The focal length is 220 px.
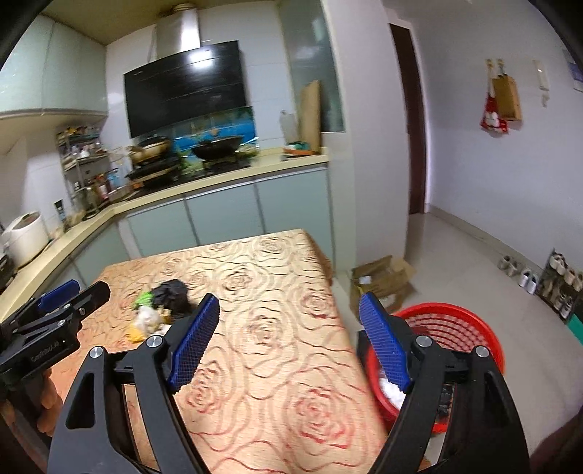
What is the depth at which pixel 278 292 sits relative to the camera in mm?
379

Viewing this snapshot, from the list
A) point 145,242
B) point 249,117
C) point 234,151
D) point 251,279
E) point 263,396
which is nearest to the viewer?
point 263,396

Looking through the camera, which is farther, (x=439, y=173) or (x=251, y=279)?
(x=439, y=173)

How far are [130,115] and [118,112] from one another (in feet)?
0.694

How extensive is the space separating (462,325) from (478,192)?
6.107 ft

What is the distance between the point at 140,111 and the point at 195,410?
1646 millimetres

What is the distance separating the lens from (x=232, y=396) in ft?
0.694

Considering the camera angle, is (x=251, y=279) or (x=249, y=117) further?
(x=249, y=117)

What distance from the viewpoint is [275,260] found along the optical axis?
475 mm

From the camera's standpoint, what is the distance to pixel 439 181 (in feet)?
6.095

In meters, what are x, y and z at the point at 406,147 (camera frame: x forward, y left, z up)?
(0.873, -0.539, 0.425)

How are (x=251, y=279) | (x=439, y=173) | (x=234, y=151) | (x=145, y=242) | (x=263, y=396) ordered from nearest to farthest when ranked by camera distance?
(x=263, y=396), (x=251, y=279), (x=145, y=242), (x=234, y=151), (x=439, y=173)

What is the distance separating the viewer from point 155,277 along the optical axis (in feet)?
1.540

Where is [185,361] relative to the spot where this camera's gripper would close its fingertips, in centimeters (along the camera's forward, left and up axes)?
(-6.0, 4.1, -1.0)

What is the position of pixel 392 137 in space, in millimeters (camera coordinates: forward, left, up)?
(841, -453, 447)

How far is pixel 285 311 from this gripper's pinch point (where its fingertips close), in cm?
21.9

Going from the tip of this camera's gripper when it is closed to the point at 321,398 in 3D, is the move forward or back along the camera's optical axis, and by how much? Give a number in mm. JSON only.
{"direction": "forward", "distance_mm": 71}

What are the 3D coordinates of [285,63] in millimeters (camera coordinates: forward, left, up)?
(1267, 32, 1274)

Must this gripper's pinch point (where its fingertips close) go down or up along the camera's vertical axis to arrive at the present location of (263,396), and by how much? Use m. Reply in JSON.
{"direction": "down", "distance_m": 0.144}

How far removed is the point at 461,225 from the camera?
5.538 ft

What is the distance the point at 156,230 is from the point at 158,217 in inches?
3.10

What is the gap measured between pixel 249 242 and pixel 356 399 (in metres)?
0.443

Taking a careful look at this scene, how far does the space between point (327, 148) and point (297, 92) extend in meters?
0.617

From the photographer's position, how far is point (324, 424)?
171 mm

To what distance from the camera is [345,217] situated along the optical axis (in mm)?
1075

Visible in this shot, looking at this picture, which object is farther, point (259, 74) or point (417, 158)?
point (417, 158)

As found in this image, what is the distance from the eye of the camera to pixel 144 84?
995 mm
